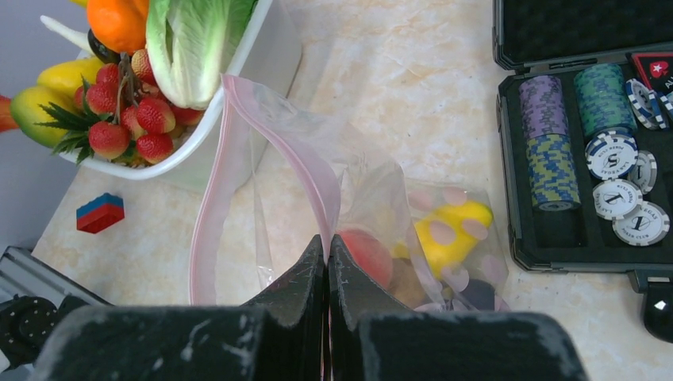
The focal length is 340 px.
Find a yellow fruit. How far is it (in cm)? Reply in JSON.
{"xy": [28, 114], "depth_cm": 38.7}
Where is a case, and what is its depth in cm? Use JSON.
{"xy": [557, 36], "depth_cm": 36.5}
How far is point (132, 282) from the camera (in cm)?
51.0
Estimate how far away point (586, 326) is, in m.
0.321
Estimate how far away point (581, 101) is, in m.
0.334
